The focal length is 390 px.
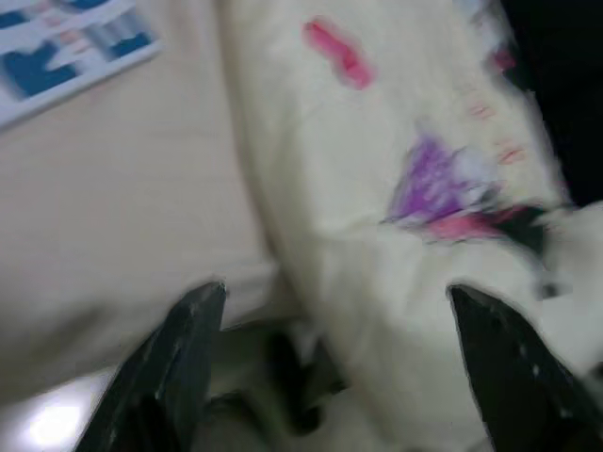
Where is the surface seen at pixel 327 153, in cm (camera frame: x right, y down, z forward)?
(1.7, -5.2, 27.7)

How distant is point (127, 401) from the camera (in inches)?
2.55

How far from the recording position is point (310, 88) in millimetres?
286

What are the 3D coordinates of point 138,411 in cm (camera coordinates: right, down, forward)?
(-2.9, 3.2, 6.5)

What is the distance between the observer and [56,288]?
20.1 centimetres

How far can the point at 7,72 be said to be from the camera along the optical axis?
0.686 feet

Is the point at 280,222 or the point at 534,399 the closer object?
the point at 534,399

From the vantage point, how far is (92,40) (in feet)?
0.794

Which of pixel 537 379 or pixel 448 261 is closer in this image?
pixel 537 379

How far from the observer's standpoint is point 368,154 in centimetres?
30.1

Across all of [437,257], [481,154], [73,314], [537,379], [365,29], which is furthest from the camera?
[481,154]

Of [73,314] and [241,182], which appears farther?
[241,182]

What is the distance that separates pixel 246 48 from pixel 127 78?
95 mm

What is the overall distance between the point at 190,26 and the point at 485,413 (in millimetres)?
321

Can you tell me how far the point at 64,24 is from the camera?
0.767ft

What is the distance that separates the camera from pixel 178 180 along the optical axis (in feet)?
0.832

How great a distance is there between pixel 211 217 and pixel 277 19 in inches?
6.52

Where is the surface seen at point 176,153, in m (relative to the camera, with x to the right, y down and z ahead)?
(-0.087, -0.049, 0.259)

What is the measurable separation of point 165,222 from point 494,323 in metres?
0.203

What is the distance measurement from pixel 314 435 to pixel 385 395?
595mm

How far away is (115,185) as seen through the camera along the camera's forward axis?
23.0cm

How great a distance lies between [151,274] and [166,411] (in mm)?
175

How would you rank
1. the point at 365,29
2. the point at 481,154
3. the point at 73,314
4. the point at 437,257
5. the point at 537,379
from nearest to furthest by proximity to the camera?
the point at 537,379, the point at 73,314, the point at 437,257, the point at 365,29, the point at 481,154
